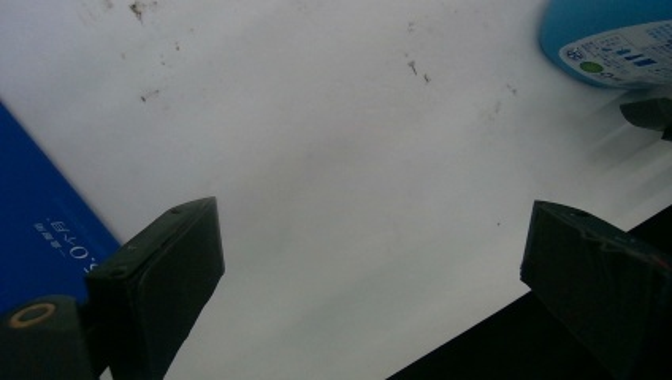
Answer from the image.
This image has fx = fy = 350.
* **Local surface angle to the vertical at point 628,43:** 3 degrees
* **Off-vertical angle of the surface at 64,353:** 57 degrees
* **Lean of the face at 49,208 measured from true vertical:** 77 degrees
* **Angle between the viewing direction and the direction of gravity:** 13 degrees
